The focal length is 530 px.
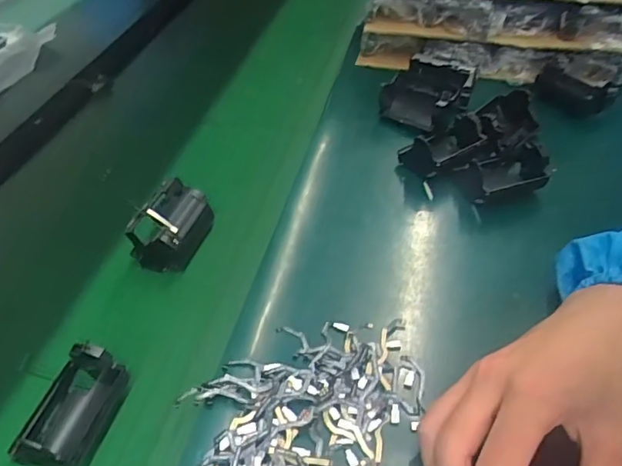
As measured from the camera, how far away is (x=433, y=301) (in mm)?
394

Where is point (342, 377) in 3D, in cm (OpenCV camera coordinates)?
(2.1, 9.4, 34.5)

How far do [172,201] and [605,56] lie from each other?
0.498 meters

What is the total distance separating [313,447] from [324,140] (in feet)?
1.046

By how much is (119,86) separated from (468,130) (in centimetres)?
41.6

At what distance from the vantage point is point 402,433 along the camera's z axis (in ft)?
1.056

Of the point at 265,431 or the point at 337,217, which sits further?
the point at 337,217

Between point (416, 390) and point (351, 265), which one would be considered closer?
point (416, 390)

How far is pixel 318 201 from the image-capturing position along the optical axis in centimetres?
47.5

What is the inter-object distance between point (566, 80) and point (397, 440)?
495 mm

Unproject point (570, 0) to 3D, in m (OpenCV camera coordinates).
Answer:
(0.281, -0.253, 0.571)

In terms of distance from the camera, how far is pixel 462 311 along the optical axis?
39.1 centimetres

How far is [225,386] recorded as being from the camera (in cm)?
33.6

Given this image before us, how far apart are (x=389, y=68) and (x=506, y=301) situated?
0.368 meters

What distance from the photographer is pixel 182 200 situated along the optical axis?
0.441 metres

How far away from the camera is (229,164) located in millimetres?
568

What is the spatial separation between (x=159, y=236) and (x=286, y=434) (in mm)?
184

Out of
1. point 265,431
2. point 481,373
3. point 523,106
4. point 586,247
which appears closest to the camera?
point 481,373

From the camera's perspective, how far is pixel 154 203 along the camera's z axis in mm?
432

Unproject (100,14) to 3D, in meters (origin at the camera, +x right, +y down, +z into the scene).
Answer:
(-0.460, -0.477, 1.151)

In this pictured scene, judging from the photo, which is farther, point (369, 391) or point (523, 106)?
point (523, 106)

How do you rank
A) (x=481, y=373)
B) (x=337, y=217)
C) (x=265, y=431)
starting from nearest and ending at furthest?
(x=481, y=373), (x=265, y=431), (x=337, y=217)

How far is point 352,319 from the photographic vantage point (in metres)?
0.383
